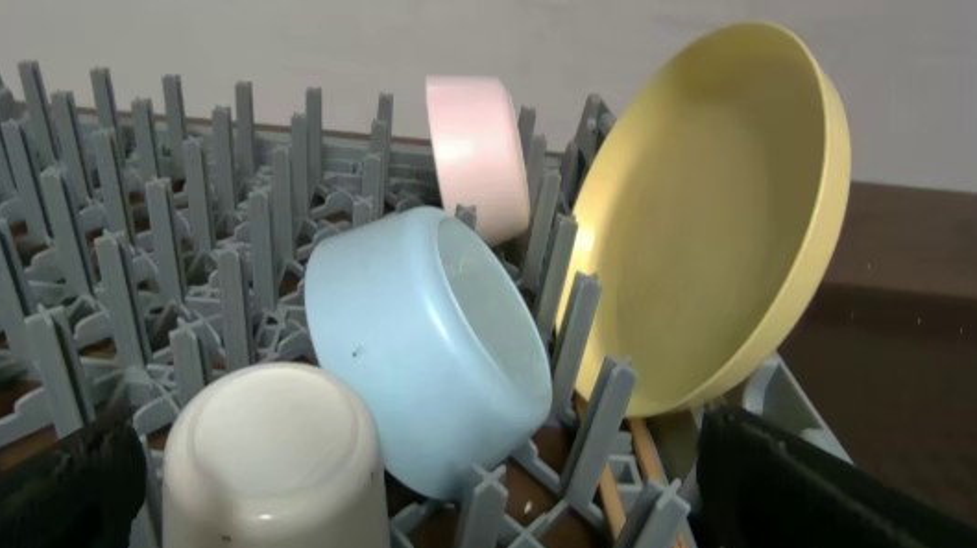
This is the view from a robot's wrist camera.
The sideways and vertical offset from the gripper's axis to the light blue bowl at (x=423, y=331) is 0.4 cm right and 4.5 cm down.
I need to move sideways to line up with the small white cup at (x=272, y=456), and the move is 3.6 cm left.
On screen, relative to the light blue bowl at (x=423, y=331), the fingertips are lower.
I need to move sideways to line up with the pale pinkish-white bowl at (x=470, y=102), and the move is 3.2 cm right.
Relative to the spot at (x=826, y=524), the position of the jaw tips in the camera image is higher.
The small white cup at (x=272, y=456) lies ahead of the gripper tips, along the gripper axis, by 4.3 cm.
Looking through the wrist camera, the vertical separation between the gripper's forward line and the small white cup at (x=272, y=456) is 5.0 cm down.
